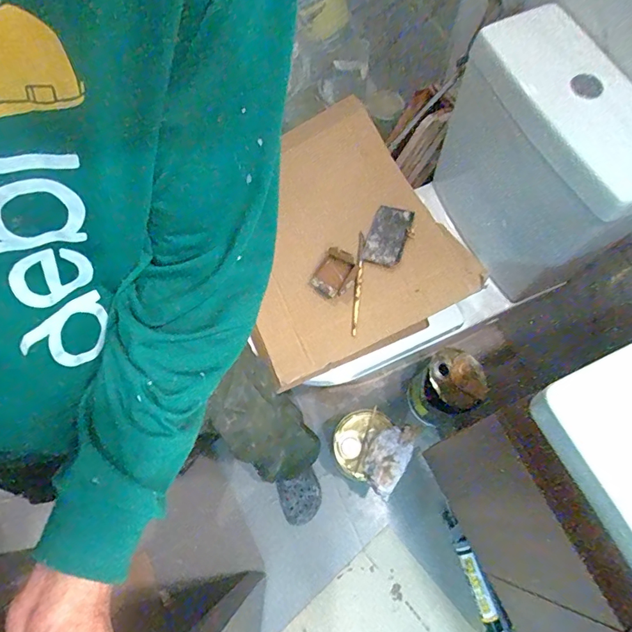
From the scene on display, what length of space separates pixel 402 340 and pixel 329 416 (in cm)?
42.7

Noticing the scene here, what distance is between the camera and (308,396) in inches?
49.16

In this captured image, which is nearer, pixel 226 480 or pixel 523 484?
pixel 523 484

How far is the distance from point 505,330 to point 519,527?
1.647 feet

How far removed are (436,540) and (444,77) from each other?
106.0 cm

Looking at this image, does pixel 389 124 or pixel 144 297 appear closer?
pixel 144 297

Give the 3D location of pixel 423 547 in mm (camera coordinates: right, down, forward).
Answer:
(274, 592, 1148)

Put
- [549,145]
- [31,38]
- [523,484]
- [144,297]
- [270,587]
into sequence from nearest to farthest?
[31,38] < [144,297] < [549,145] < [523,484] < [270,587]

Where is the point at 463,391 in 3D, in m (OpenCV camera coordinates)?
(0.344, 0.177, 1.049)

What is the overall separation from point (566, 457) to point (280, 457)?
512 mm

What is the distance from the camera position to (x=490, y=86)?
718mm

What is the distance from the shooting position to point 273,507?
3.797 ft

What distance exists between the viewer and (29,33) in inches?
6.67

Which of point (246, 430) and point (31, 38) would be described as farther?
point (246, 430)

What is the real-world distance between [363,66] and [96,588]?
1.28 metres

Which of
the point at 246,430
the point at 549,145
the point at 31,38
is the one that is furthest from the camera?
the point at 246,430

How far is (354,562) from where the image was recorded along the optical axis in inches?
44.18

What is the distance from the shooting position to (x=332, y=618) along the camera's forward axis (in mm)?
1067

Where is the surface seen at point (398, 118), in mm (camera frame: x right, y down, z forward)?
(198, -471, 1072)

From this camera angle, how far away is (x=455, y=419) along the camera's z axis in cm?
108.9

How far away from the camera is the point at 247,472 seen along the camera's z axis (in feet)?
3.88

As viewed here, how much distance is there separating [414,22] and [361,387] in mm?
886

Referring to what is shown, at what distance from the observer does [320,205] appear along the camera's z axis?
2.997 feet
